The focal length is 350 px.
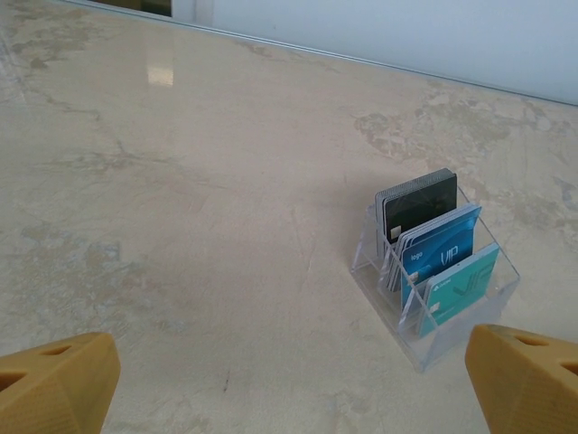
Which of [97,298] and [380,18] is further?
[380,18]

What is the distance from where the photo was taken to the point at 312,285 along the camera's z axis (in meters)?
0.291

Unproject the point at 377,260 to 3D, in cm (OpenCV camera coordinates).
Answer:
(7.1, 3.5, 27.0)

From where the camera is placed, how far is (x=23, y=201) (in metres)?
0.279

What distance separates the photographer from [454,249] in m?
0.285

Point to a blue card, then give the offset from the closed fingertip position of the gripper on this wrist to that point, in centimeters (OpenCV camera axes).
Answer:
(442, 249), offset (12.3, -0.7, 18.2)

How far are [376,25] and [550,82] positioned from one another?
36.7cm

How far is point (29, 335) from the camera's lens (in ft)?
0.739

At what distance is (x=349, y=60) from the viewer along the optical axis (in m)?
0.524

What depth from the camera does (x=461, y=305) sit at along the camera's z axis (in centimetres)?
29.3

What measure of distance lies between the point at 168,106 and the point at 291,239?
0.204 m

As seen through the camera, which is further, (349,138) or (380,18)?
(380,18)

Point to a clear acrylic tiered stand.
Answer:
(452,340)

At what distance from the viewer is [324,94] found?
45.7 centimetres

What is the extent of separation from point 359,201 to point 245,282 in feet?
0.490

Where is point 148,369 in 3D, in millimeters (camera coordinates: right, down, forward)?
(-90, 101, 229)

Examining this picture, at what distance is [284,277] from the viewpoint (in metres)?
0.290

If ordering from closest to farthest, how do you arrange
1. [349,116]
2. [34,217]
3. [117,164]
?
[34,217] < [117,164] < [349,116]

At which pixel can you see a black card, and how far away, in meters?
(420, 203), 0.280 meters

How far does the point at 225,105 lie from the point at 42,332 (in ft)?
0.923

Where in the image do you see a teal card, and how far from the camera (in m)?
(461,285), 0.275 m
